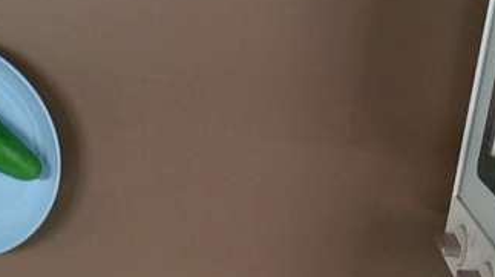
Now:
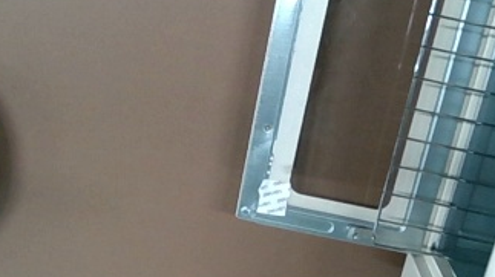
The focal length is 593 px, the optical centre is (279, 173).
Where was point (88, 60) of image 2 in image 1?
[141, 48]
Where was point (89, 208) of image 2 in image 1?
[153, 187]
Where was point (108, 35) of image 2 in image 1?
[157, 24]
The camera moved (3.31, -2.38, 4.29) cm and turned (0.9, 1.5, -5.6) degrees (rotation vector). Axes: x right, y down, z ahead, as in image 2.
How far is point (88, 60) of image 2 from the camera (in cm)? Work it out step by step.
Match in image 1: (141, 48)
Lens distortion: small
With the camera's turn undone = (141, 48) rotated by (-0.9, -1.5, 5.6) degrees = (138, 43)
Parallax in x = 138 - 88 = 50 px
Pixels from centre = 138 - 279 = -141 px
Depth = (focal length * move right - pixels from centre * move ahead) / parallax = (593 * 3.31 - (-141) * 4.29) / 50 = (1962.83 - (-604.89)) / 50 = 2567.72 / 50 = 51.4 cm
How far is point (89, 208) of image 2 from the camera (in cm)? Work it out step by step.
Match in image 1: (153, 187)
Lens distortion: small
With the camera's turn undone = (153, 187) rotated by (-0.9, -1.5, 5.6) degrees = (135, 183)
Parallax in x = 135 - 89 = 46 px
Pixels from centre = 135 - 279 = -144 px
Depth = (focal length * move right - pixels from centre * move ahead) / parallax = (593 * 3.31 - (-144) * 4.29) / 46 = (1962.83 - (-617.76)) / 46 = 2580.59 / 46 = 56.1 cm
